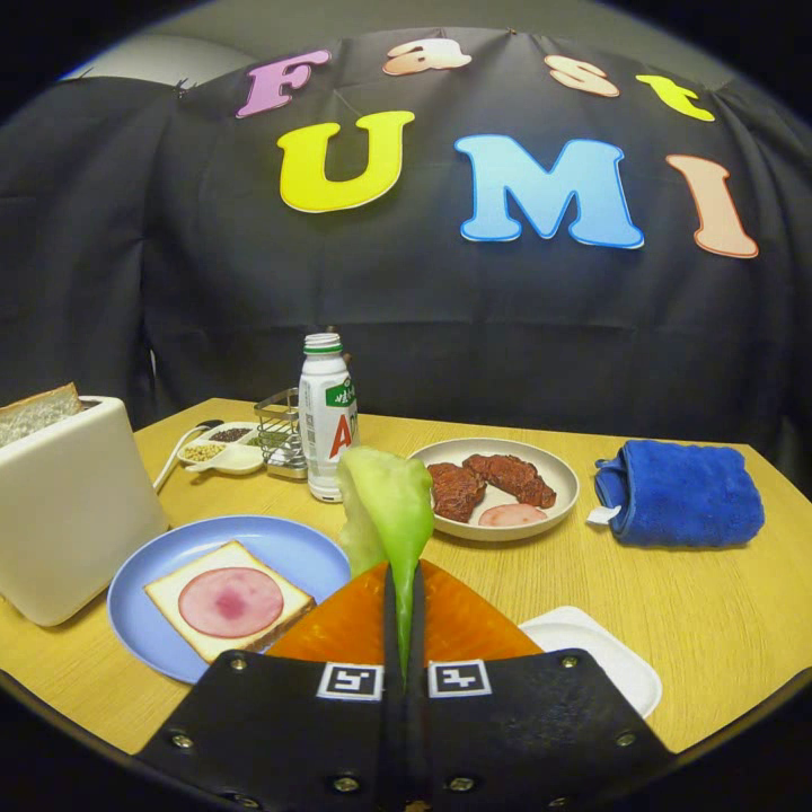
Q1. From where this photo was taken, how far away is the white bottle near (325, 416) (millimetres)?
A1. That's 374 millimetres.

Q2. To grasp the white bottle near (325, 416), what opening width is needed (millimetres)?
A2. Somewhere near 62 millimetres.

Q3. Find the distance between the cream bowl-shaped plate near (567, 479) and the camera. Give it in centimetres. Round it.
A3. It's about 39 centimetres away.

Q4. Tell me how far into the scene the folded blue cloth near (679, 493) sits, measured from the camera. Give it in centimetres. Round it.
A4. About 28 centimetres.

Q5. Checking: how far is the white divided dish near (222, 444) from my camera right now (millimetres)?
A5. Depth: 513 millimetres.

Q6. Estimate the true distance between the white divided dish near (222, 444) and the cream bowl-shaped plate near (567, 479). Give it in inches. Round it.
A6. Roughly 19 inches.

